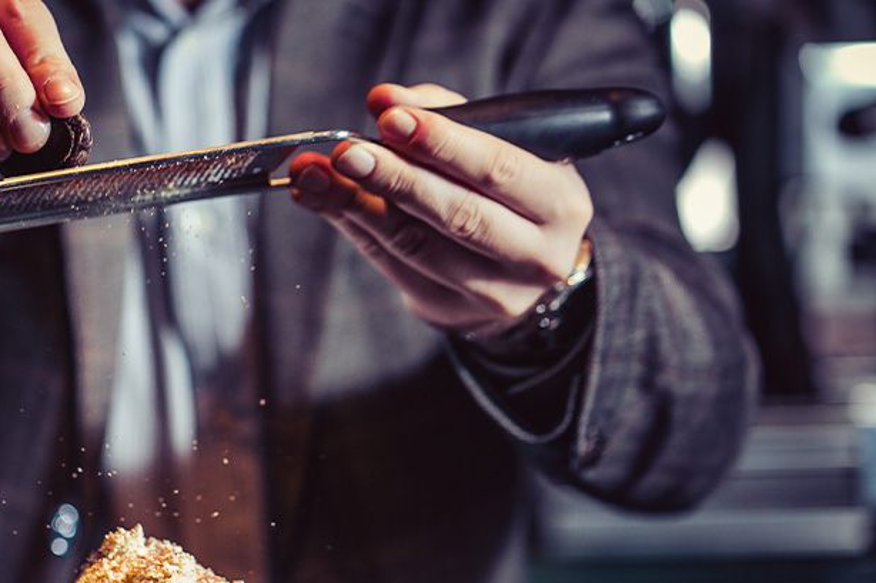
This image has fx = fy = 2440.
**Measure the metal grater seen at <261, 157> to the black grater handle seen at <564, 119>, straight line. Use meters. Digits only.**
0.141

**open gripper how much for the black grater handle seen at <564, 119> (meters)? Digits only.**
0.030

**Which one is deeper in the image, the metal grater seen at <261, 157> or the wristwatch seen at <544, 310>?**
wristwatch

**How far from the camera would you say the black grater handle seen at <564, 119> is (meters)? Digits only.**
1.035

